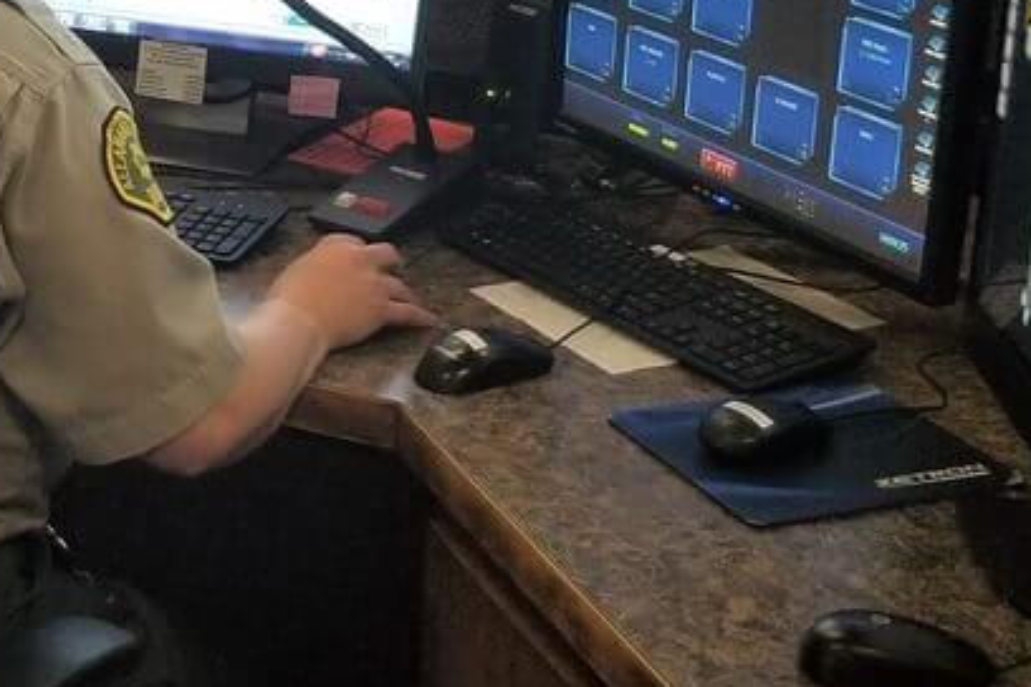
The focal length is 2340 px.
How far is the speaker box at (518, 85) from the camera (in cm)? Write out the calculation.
Edges: (524, 4), (507, 170)
Physical size ~ 14.4 cm
Size in the image = sqrt((524 - 507)**2 + (170 - 4)**2) = 167 px
Depth = focal length * physical size / size in the image = 2340 * 14.4 / 167 = 201.8 cm
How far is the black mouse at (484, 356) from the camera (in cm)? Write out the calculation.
Edges: (413, 371), (553, 347)
Physical size ~ 9.8 cm
Size in the image = sqrt((553 - 413)**2 + (371 - 347)**2) = 142 px
Depth = focal length * physical size / size in the image = 2340 * 9.8 / 142 = 161.5 cm
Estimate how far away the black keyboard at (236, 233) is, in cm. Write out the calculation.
Edges: (173, 219), (288, 219)
Physical size ~ 9.4 cm
Size in the image = 288 - 173 = 115 px
Depth = focal length * physical size / size in the image = 2340 * 9.4 / 115 = 191.3 cm
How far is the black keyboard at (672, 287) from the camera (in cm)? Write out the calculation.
Edges: (469, 200), (838, 380)
Physical size ~ 30.3 cm
Size in the image = sqrt((838 - 469)**2 + (380 - 200)**2) = 411 px
Depth = focal length * physical size / size in the image = 2340 * 30.3 / 411 = 172.5 cm
